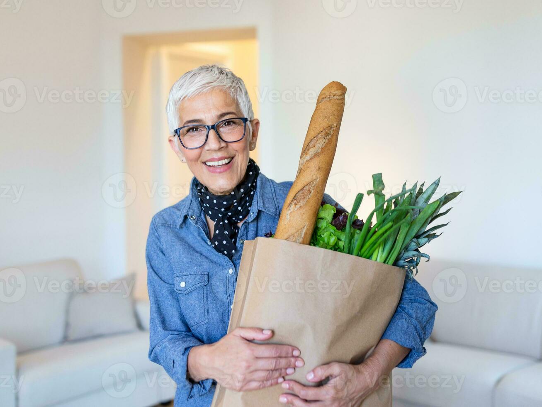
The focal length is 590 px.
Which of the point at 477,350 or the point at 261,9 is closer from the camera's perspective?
the point at 477,350

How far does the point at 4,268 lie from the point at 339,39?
2.69 metres

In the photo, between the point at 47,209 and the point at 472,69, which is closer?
the point at 472,69

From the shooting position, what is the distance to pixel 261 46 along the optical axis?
4.49 m

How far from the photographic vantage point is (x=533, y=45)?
3.46m

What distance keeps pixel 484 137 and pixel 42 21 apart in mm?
3357

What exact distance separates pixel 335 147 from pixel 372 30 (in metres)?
3.15

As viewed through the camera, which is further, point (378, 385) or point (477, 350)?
point (477, 350)

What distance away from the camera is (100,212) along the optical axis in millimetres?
5008

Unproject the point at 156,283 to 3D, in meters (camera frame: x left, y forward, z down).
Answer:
(0.27, 1.38, 0.19)

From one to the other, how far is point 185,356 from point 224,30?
3.76m

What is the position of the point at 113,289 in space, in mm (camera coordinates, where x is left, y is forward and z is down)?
(985, 3676, 537)

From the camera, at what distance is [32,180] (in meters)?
4.38

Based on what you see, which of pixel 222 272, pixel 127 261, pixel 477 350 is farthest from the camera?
pixel 127 261

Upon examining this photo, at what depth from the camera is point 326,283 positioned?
1053 mm

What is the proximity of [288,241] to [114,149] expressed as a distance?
4196 mm

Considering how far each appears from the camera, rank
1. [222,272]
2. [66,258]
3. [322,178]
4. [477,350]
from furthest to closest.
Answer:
1. [66,258]
2. [477,350]
3. [222,272]
4. [322,178]

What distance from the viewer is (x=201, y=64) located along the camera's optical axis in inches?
236

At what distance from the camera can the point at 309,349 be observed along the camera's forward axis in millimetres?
1076

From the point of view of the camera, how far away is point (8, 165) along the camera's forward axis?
13.7 ft

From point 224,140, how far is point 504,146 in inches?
107

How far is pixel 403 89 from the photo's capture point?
3.96 meters

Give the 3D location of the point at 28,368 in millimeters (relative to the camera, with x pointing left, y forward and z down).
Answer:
(1220, 2946, 830)
